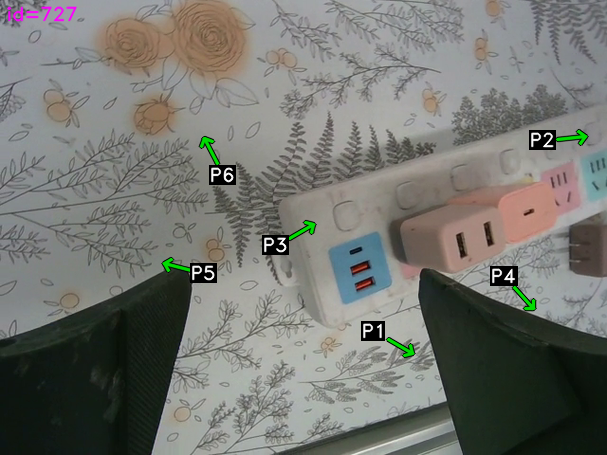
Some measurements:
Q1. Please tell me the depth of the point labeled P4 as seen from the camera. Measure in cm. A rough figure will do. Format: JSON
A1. {"estimate_cm": 30}

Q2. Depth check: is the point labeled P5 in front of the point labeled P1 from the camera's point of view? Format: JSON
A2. {"estimate": true}

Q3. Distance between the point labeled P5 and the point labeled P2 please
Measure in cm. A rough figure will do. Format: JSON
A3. {"estimate_cm": 30}

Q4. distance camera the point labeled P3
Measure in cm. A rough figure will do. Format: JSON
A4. {"estimate_cm": 20}

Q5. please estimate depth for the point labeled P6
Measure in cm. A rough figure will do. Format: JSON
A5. {"estimate_cm": 21}

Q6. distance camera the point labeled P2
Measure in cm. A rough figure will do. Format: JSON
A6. {"estimate_cm": 27}

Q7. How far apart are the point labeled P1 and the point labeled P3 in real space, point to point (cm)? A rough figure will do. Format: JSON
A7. {"estimate_cm": 13}

